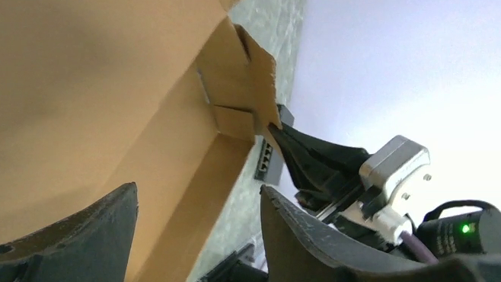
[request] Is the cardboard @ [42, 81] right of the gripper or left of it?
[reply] Left.
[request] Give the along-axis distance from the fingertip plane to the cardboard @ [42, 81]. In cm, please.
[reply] Roughly 5.8 centimetres.
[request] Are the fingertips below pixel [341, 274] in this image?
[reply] No.
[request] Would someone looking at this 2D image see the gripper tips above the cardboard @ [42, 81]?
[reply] No.
